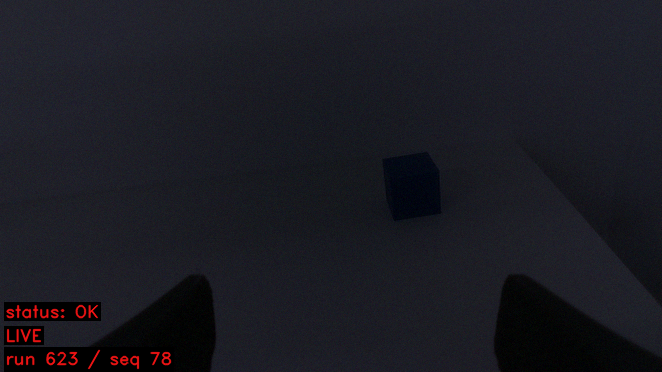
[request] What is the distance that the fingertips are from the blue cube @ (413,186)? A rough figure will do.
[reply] Roughly 362 millimeters.
